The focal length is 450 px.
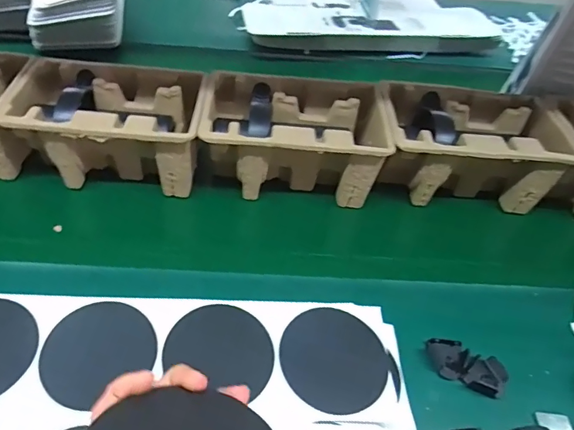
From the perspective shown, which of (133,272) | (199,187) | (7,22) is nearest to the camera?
(133,272)

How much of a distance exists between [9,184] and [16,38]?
423mm

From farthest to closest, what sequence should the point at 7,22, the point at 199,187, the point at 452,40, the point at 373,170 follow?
the point at 452,40 → the point at 7,22 → the point at 199,187 → the point at 373,170

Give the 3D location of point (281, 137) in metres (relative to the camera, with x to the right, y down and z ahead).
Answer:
(-0.007, -0.090, 0.517)

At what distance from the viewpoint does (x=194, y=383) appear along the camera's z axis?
0.249m

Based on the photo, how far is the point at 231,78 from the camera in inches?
23.23

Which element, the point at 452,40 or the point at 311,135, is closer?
the point at 311,135

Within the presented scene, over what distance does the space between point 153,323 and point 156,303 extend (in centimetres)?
2.2

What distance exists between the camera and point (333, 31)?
2.840ft

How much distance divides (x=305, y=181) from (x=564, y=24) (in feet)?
1.357

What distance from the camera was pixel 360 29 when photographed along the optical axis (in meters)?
0.872

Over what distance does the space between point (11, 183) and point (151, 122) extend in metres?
0.232

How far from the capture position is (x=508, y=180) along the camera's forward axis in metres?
0.614

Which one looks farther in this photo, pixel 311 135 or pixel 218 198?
pixel 218 198

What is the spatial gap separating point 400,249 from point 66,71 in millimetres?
507

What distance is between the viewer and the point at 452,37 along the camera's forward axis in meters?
0.918

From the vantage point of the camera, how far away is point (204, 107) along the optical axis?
1.745 ft

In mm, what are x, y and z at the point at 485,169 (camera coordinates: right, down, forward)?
(259, -60, 606)

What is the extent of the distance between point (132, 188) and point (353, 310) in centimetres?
33.4

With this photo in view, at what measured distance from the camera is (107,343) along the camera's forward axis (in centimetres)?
37.3

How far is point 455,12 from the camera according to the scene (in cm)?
103.3

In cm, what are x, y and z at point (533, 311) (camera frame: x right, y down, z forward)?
(27.3, 10.8, 51.8)

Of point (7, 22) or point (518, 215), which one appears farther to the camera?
point (7, 22)
